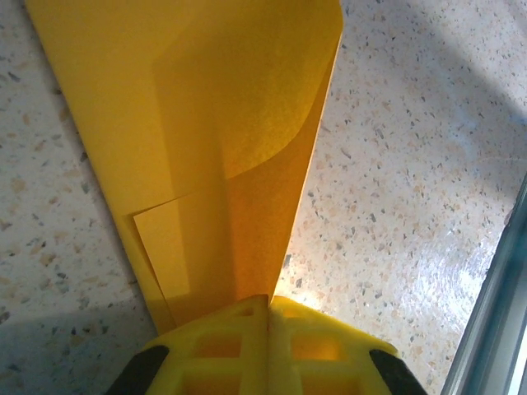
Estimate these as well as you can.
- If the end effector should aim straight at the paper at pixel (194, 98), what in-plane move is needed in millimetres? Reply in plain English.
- Needs 23 millimetres to the left and 55 millimetres up to point at the paper at pixel (194, 98).
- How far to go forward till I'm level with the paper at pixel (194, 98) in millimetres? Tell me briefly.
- Approximately 34 millimetres.
